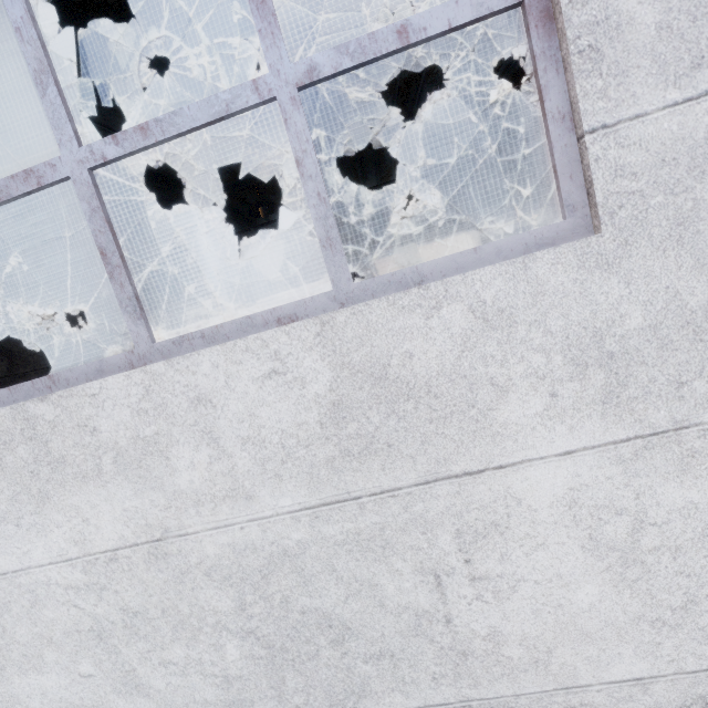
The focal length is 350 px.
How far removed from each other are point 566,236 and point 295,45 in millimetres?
5012

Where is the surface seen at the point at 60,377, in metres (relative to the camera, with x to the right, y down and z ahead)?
(-1.61, 0.13, 1.95)

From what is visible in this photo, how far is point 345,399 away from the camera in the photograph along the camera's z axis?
175 centimetres

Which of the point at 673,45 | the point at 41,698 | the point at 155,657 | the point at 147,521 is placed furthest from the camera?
the point at 41,698

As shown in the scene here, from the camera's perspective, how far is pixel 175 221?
1076 centimetres

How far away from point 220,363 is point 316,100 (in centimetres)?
645

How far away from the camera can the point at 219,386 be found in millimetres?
1804

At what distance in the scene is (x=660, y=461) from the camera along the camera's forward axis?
1.66 metres

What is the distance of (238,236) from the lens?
43.5 feet

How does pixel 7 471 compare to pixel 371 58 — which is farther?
pixel 7 471

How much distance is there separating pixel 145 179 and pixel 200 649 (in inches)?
296

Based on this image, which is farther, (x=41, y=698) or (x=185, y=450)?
(x=41, y=698)

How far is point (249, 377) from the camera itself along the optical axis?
1.78m

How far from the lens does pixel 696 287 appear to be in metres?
1.52

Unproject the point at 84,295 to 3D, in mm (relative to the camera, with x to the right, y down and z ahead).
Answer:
(-5440, -1173, 7148)

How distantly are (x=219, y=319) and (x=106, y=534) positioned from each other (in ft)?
36.5

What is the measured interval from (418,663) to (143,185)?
30.6 feet

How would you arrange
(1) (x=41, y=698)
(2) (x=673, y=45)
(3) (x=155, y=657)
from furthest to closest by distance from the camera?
1. (1) (x=41, y=698)
2. (3) (x=155, y=657)
3. (2) (x=673, y=45)

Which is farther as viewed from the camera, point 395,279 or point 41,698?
point 41,698

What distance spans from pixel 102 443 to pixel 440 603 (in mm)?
2022

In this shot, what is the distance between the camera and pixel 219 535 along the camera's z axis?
76.9 inches

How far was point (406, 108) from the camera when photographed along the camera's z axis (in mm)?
8000

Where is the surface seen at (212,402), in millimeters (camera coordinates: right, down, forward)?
(-726, 248, 1821)
